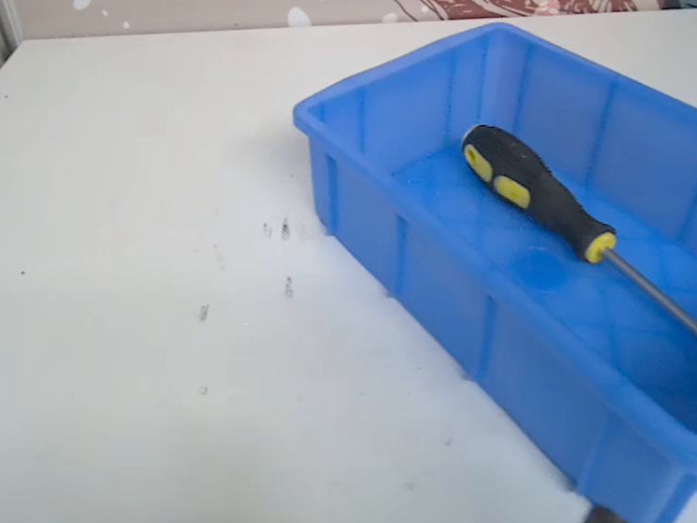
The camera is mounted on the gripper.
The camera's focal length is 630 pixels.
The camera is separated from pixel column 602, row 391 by 0.186 m.
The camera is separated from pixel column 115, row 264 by 0.297 m.
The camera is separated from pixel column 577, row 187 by 0.328 m.
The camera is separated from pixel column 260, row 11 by 0.500 m.
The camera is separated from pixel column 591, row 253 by 0.285 m.
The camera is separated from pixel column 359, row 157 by 0.253 m.
